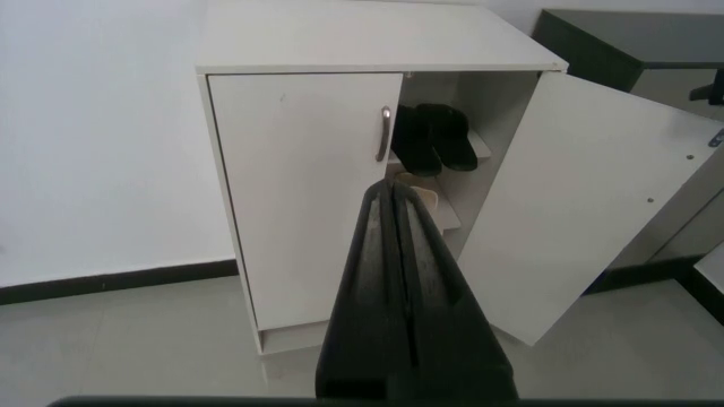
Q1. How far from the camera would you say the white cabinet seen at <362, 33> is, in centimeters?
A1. 55.2 cm

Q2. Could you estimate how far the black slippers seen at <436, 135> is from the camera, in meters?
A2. 0.743 m

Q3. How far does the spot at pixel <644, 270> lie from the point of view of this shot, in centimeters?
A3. 127.9 cm

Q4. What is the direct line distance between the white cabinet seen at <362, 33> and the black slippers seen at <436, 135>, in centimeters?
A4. 26.8 cm

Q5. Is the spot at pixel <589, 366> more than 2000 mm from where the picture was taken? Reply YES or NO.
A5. NO

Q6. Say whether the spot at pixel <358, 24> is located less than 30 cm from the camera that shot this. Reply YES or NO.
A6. NO

